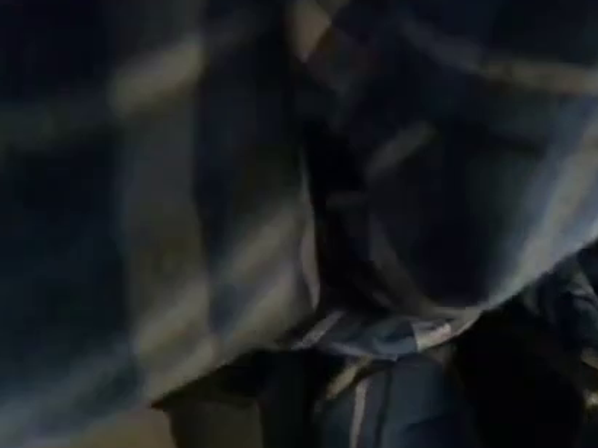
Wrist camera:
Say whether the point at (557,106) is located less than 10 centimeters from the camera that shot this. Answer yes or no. yes
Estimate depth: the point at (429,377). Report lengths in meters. Roughly 0.09 meters from the viewpoint.
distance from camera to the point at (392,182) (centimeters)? That's 7 centimeters.
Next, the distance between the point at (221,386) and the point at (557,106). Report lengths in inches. Just about 2 inches.
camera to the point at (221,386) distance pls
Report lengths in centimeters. It's roughly 6 centimeters from the lens.
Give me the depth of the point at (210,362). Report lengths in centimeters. Somewhere near 7 centimeters.
